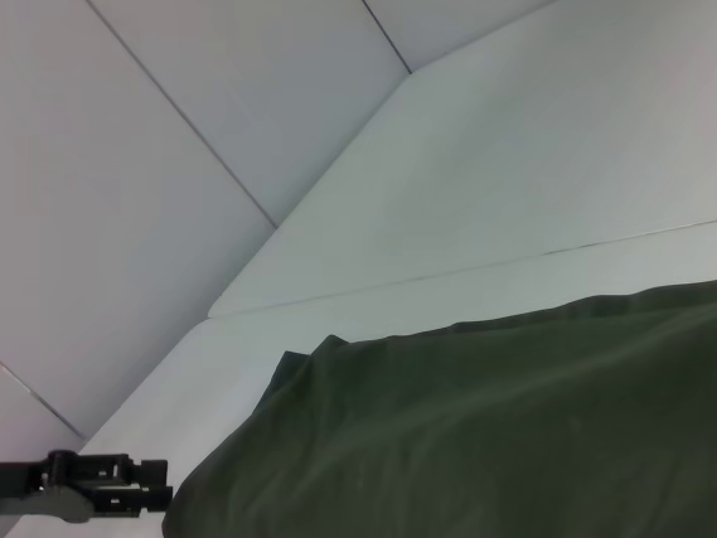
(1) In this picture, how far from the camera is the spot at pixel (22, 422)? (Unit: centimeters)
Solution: 93.3 centimeters.
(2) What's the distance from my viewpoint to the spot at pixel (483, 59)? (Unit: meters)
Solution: 1.103 meters.
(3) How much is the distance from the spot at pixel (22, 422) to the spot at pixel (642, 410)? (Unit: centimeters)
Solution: 78.5 centimeters.
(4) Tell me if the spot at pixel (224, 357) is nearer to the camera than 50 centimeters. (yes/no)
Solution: No.
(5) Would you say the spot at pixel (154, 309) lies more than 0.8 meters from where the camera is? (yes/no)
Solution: Yes.
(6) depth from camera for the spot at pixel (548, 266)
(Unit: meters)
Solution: 0.558 meters.
